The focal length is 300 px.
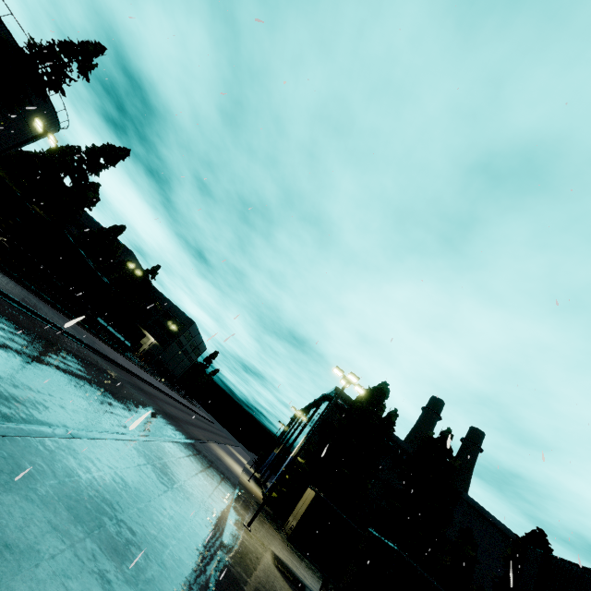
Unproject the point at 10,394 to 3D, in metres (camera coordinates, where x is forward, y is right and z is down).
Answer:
(7.89, -7.61, 2.65)

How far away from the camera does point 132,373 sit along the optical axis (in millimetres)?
34125

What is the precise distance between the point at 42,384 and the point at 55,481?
617 centimetres

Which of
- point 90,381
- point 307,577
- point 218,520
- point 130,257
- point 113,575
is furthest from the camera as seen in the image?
point 130,257

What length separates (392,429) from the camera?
86.5 feet

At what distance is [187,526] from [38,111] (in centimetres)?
4099

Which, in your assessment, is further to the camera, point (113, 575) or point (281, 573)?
point (281, 573)

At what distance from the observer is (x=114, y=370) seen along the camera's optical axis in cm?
2595

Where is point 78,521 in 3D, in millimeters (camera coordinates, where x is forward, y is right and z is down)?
(5301, -3884, 4050)

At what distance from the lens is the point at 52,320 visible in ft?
66.8

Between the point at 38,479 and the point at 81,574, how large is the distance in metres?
1.99

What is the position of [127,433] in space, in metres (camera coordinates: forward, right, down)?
(13.05, -7.40, 6.10)

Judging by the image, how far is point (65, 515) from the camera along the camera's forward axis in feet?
16.9

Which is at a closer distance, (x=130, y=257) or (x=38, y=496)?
(x=38, y=496)

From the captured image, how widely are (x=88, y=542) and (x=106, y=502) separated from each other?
1670 millimetres

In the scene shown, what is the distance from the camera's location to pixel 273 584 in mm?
11297

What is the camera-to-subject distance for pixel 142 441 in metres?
12.9

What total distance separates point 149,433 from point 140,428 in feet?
2.33

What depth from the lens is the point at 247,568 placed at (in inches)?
418

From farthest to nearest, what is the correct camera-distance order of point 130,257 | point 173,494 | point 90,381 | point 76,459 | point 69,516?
point 130,257 → point 90,381 → point 173,494 → point 76,459 → point 69,516

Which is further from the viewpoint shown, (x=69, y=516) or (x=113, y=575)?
(x=69, y=516)

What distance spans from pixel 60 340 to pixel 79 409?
34.6ft

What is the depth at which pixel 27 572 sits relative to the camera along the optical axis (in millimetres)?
3732
